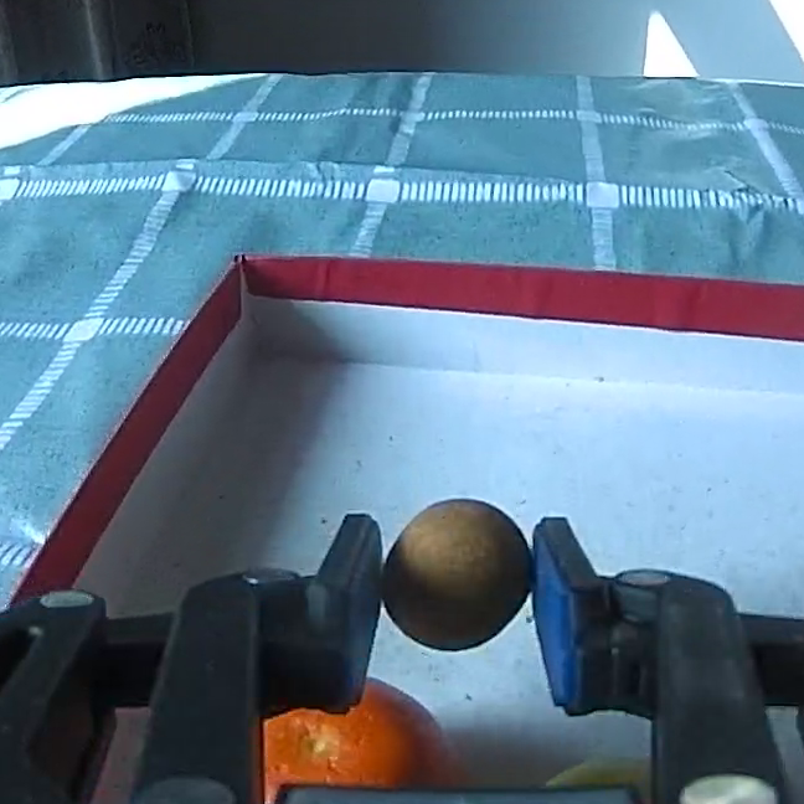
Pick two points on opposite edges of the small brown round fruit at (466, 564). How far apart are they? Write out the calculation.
Real size ≈ 2.3 cm
Endpoints: (401, 630), (511, 520)
Apparent size = √((511 − 401)² + (630 − 520)²) = 156 px
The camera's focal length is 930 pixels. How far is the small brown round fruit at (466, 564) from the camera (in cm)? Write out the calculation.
Depth = focal length × real size ÷ apparent size = 930 × 2.3 ÷ 156 = 13.7 cm
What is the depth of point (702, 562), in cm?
21.4
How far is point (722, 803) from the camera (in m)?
0.06
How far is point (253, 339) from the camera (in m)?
0.28
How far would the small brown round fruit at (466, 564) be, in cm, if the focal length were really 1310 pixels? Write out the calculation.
Depth = focal length × real size ÷ apparent size = 1310 × 2.3 ÷ 156 = 19.3 cm
